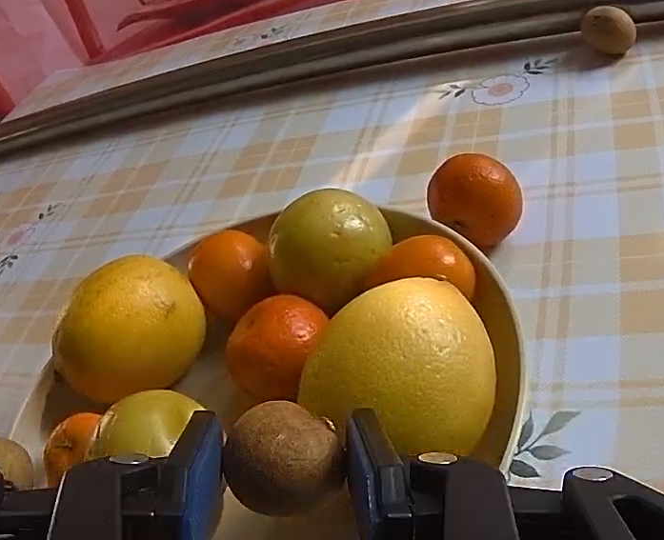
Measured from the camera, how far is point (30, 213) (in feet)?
1.516

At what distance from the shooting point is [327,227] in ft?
0.832

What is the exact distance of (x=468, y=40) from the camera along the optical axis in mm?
389

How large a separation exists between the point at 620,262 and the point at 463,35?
0.640 ft

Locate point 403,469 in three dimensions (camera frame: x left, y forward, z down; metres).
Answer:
(-0.011, 0.105, 0.030)

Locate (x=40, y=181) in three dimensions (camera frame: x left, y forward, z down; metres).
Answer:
(0.216, 0.495, -0.066)

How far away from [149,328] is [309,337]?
6.2cm

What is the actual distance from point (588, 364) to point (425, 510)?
147 mm

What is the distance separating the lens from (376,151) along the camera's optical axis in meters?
0.360

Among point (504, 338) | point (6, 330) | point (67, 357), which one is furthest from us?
point (6, 330)

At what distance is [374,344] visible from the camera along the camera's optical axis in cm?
19.3

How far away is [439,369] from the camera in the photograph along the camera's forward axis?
18.6cm

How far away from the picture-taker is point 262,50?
0.443 m

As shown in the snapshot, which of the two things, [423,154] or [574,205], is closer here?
[574,205]

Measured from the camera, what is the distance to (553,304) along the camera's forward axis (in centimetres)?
24.7

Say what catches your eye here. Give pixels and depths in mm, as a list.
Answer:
- plate (505, 322): 215 mm

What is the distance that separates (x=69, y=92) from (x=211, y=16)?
218 mm

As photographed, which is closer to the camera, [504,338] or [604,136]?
[504,338]
